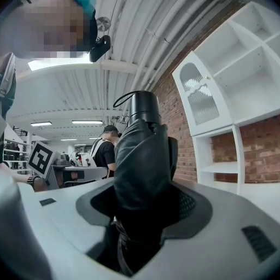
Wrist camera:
Q1. distance camera the spot at pixel [140, 72]
Reply in plain English.
A1. Around 1166 millimeters.

Q2. Now determine: the umbrella at [140, 180] or the spot at pixel [191, 125], which is farther from the camera? Reply in plain English.
A2. The spot at pixel [191, 125] is further.

Q3. If I drew a straight line from the spot at pixel [178, 110] to the spot at pixel [186, 105], how long would it be? Reply in plain English.
A3. 496 millimeters or so.

Q4. Give the 3D distance separating the umbrella at [140, 180] and the spot at pixel [95, 111]. Reply in plain English.
A4. Just about 3375 millimeters.

